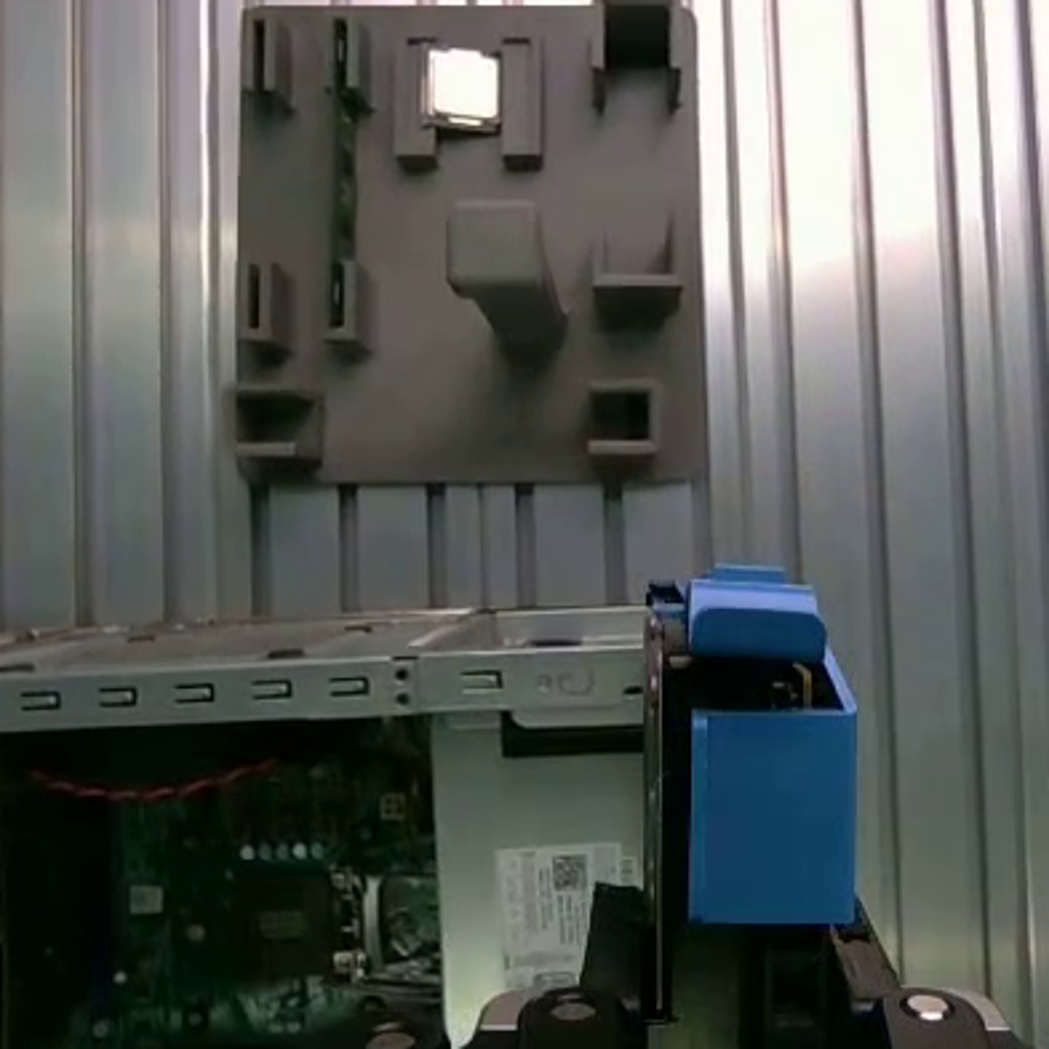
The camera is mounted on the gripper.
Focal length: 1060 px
> The grey fixture tray at (471, 180) — how wide is it in reality?
Best guess: 203 mm.
> Say the depth of the grey fixture tray at (471, 180).
I'd say 471 mm.
